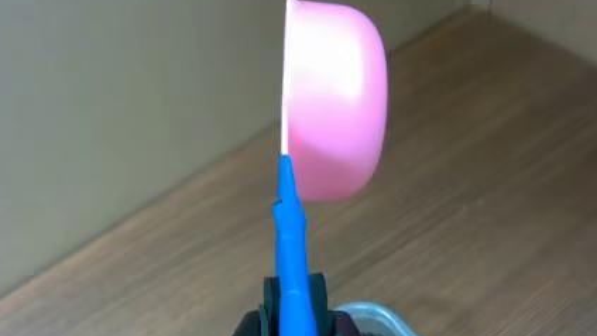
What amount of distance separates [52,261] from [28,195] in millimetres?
112

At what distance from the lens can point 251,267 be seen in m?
0.503

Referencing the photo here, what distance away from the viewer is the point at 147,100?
511 millimetres

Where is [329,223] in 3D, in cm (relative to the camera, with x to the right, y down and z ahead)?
(3.5, 6.2, 51.3)

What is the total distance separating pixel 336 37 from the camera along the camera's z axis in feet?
0.433

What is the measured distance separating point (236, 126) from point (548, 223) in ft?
1.243

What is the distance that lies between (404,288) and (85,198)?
1.244ft

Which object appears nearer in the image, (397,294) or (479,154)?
(397,294)

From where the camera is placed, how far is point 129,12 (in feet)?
1.457

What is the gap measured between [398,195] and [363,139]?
1.293ft

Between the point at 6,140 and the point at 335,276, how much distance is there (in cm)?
35.8

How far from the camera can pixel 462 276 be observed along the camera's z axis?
1.449ft

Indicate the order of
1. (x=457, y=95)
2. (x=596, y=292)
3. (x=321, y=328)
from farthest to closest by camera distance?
(x=457, y=95)
(x=596, y=292)
(x=321, y=328)

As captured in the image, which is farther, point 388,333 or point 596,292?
point 596,292

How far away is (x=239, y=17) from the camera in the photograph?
20.08 inches

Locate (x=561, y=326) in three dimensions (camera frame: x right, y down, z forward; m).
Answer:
(0.228, 0.138, 0.394)

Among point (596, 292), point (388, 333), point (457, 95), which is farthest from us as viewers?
point (457, 95)

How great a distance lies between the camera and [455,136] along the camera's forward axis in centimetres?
54.6

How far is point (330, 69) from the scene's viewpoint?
12.9 centimetres

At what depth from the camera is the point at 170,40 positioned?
48.4cm

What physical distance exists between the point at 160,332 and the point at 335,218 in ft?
0.732

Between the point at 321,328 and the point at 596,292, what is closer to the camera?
the point at 321,328

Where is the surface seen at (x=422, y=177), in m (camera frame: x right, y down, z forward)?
(0.142, 0.010, 0.522)
